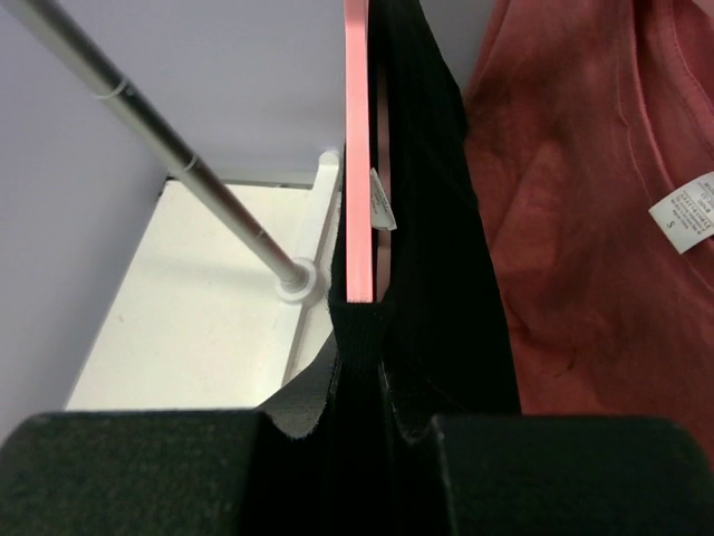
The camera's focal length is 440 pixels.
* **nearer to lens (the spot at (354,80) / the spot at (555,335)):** The spot at (354,80)
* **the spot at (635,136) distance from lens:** 0.227 m
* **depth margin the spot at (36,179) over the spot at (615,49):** 0.311 m
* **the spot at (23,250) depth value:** 0.533 m
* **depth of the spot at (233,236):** 0.606 m
